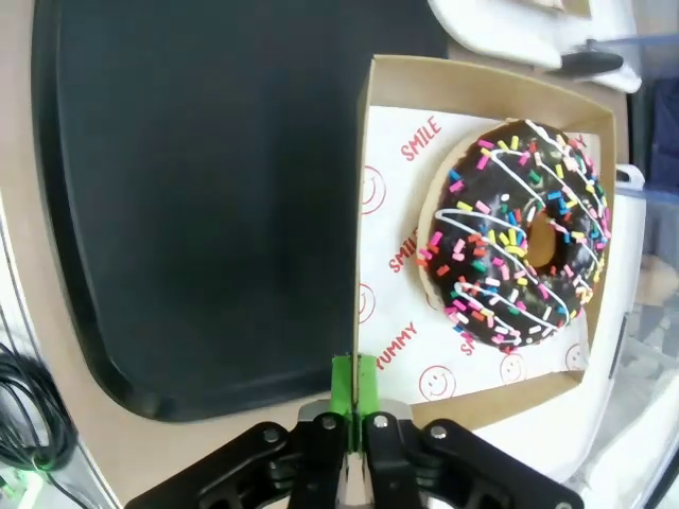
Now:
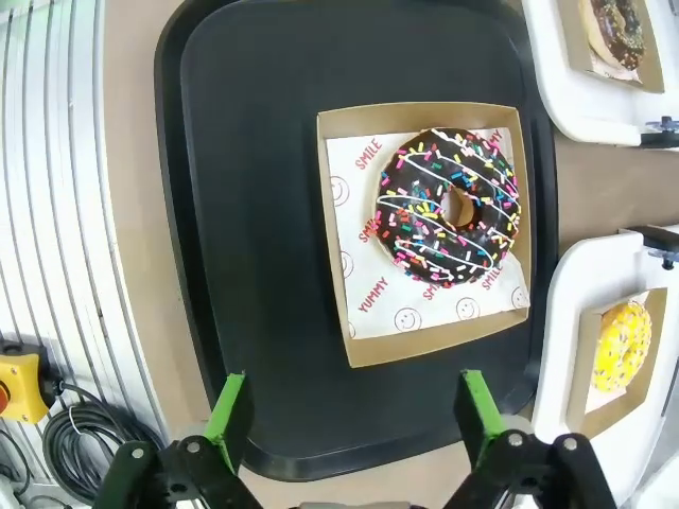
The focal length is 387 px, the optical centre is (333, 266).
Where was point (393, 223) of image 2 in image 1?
moved
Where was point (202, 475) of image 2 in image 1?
on the gripper
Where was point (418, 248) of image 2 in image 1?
moved
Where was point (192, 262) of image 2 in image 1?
[54, 179]
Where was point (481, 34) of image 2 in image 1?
out of view
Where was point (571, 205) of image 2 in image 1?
hidden
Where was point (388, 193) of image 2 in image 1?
moved
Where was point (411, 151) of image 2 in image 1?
moved
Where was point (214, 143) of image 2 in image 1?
[81, 67]
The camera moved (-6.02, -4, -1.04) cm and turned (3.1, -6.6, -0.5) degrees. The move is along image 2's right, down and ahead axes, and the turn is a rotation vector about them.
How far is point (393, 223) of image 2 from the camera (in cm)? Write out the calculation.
Match in image 1: it moved, so can't triangulate
Estimated depth ≈ 21.1 cm
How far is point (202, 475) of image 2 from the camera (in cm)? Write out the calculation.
Match in image 1: it moves with the camera, so can't triangulate
Estimated depth ≈ 8.3 cm
